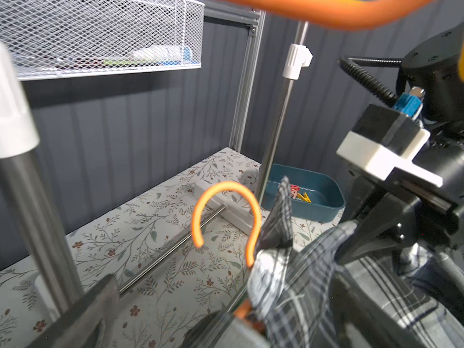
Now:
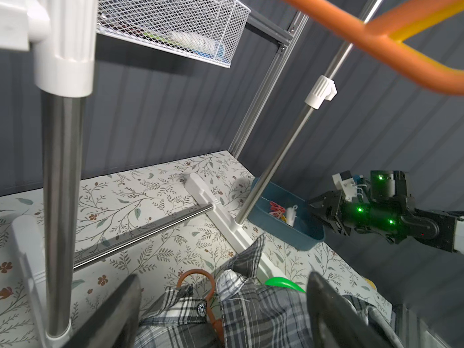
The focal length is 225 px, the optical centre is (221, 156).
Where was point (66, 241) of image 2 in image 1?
[71, 291]
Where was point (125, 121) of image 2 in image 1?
[117, 151]
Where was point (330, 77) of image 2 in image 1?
[301, 43]
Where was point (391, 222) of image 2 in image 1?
moved
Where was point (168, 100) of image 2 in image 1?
[153, 117]
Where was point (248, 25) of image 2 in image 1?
[209, 19]
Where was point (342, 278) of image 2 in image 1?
hidden
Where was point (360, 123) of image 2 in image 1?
[350, 77]
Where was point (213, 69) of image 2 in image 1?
[189, 73]
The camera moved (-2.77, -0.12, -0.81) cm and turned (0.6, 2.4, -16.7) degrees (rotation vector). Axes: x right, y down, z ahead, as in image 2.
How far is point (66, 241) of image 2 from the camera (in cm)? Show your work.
Same point in image 1: (71, 291)
Lens distortion: small, but non-square pixels can throw off triangulation
Depth by eye ≈ 18.3 cm
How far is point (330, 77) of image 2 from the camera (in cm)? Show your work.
Same point in image 1: (301, 43)
Lens distortion: small, but non-square pixels can throw off triangulation
Depth by eye ≈ 38.7 cm
